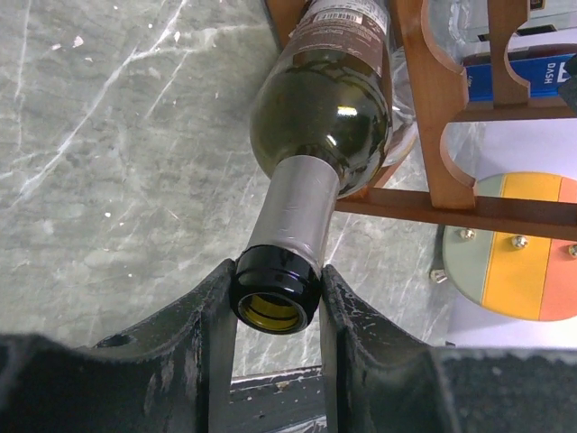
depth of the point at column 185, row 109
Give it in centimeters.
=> 28.2 centimetres
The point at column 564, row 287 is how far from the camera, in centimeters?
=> 54.3 centimetres
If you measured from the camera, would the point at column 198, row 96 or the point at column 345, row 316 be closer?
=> The point at column 345, row 316
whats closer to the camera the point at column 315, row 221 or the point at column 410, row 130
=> The point at column 315, row 221
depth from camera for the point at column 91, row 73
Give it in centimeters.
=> 23.2 centimetres
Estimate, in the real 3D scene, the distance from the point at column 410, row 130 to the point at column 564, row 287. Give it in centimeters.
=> 36.9 centimetres
